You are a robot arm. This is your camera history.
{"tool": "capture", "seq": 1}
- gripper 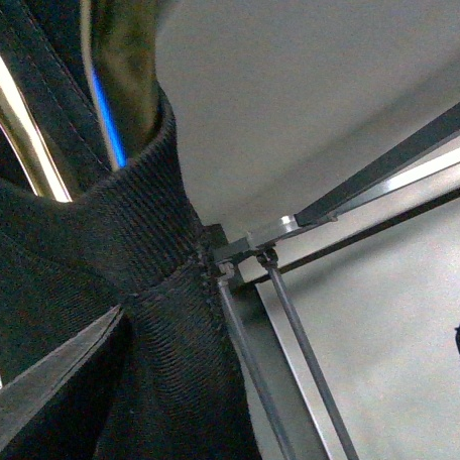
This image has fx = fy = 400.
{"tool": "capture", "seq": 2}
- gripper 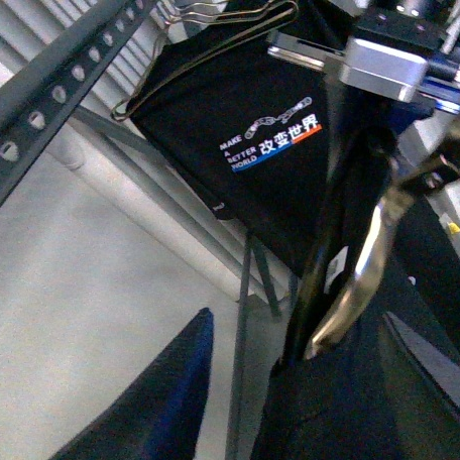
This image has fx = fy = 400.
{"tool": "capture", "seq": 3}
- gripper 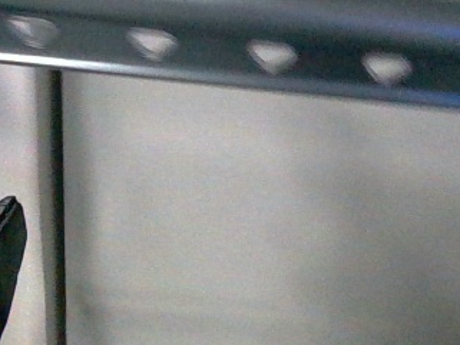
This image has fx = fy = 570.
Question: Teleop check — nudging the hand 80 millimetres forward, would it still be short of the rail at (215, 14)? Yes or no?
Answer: Yes

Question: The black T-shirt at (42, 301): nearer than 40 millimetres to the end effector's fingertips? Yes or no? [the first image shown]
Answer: No

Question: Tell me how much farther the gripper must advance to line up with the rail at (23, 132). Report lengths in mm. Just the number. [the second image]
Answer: 301

